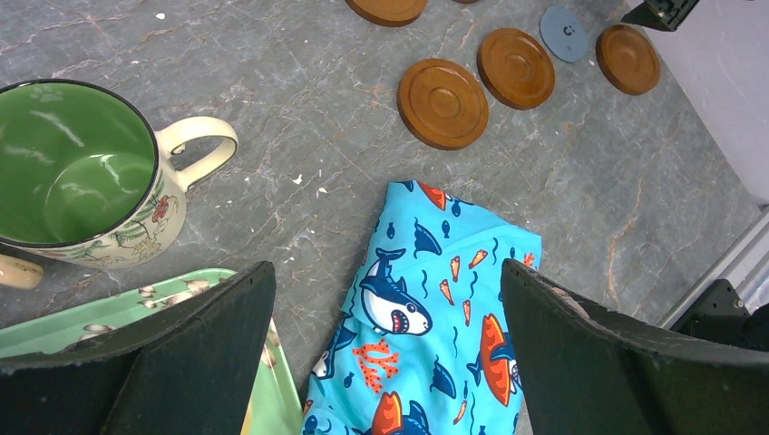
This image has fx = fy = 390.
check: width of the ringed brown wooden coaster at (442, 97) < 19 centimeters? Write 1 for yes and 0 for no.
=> 1
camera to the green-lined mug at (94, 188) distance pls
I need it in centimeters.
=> Approximately 31.2 centimeters.
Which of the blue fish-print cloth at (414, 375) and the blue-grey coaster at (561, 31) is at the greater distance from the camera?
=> The blue-grey coaster lies farther out.
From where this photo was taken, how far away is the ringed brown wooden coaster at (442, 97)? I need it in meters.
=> Depth: 0.443 meters.
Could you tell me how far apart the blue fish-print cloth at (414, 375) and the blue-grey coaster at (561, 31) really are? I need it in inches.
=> Just about 19.6 inches.
